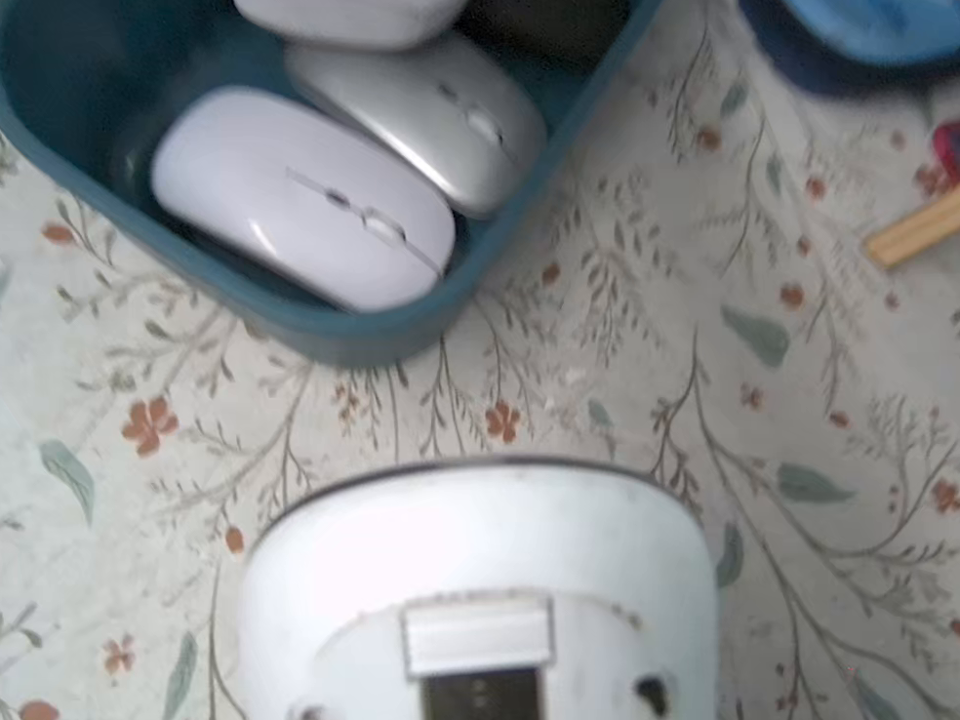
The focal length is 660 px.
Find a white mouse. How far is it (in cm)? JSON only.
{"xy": [295, 190], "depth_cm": 22.6}
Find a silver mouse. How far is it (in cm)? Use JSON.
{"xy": [438, 100], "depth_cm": 24.5}
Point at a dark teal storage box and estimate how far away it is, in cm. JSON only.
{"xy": [113, 32], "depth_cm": 22.6}
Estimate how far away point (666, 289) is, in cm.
27.2
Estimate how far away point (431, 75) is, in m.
0.25
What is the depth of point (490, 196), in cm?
24.7
